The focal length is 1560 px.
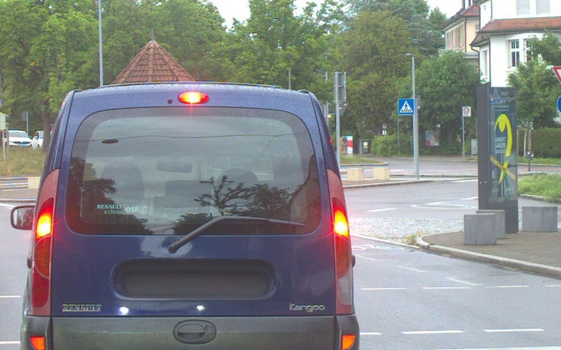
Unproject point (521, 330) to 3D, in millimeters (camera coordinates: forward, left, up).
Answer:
(13259, -2033, -1306)

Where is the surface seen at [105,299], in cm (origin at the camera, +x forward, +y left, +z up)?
(709, 80, -56)

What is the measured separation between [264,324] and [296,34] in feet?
236

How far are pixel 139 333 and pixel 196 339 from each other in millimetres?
270

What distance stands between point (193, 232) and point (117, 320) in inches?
20.9

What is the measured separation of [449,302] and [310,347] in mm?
8479

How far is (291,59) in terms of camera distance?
7689 centimetres

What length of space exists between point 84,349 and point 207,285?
0.63 meters

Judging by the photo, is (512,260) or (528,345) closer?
(528,345)

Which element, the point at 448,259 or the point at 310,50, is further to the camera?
the point at 310,50

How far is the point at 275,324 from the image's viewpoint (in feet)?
23.3

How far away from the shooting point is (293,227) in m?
7.24

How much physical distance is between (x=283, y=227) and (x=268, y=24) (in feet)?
234

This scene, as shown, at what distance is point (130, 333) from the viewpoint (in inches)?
279

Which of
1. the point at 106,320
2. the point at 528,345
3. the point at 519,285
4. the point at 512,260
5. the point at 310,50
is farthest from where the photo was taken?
the point at 310,50

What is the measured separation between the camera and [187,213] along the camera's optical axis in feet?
23.4

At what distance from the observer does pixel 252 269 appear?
7117 millimetres

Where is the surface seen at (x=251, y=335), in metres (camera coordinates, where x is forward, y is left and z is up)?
(7.07, 0.13, -0.72)

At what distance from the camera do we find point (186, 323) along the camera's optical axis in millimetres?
7064

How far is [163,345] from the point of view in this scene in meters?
7.01

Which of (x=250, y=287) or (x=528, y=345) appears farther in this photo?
(x=528, y=345)

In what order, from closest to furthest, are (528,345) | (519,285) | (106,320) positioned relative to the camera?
(106,320) < (528,345) < (519,285)

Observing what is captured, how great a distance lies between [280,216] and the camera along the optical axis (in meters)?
7.49
